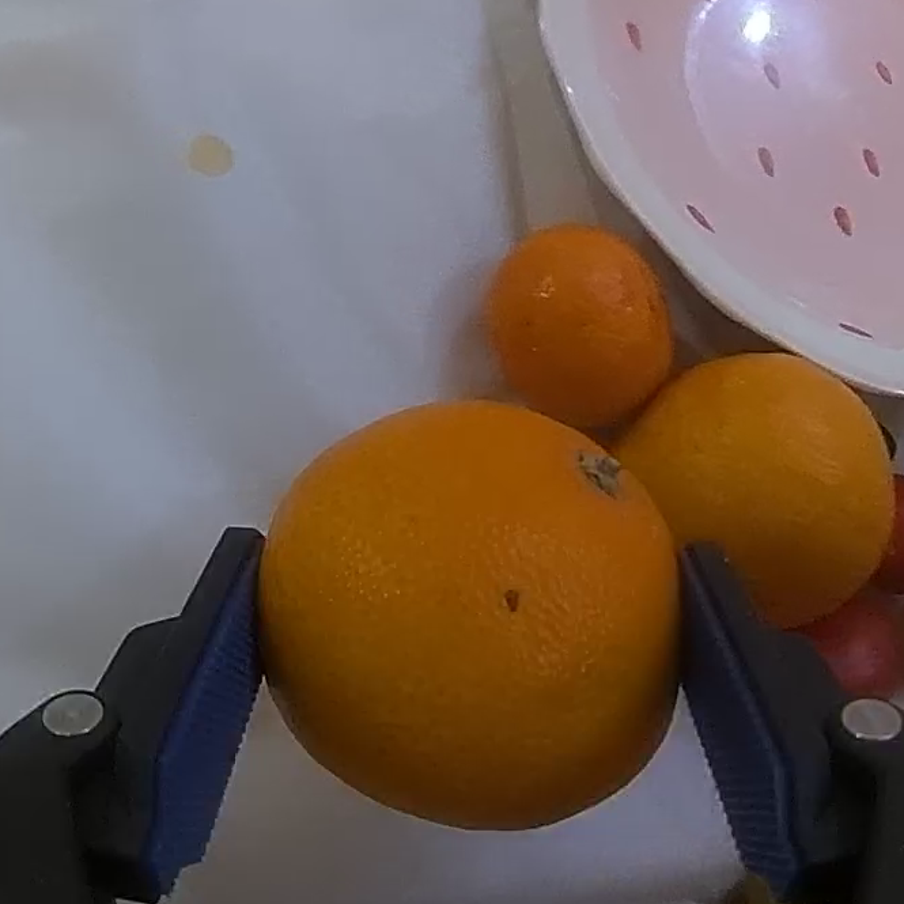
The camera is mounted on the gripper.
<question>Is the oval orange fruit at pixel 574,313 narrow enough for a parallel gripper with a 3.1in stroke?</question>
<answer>yes</answer>
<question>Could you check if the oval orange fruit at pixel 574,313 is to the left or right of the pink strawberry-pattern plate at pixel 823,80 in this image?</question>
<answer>left</answer>
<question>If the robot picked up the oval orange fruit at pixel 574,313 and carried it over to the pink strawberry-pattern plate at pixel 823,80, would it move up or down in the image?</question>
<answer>up</answer>
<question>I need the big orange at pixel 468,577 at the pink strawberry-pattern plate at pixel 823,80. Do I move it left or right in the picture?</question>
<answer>right</answer>
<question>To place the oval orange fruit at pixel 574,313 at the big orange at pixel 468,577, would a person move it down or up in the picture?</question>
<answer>down</answer>
